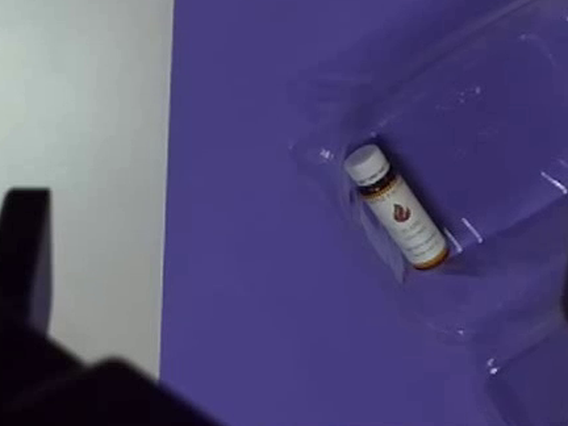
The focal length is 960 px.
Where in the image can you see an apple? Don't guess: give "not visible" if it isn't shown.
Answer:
not visible
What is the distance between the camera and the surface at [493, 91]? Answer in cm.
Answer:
Somewhere near 56.1 centimeters.
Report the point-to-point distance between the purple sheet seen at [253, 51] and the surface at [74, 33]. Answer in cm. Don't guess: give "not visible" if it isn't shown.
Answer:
I get 10.0 centimeters.
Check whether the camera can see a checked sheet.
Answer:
No.
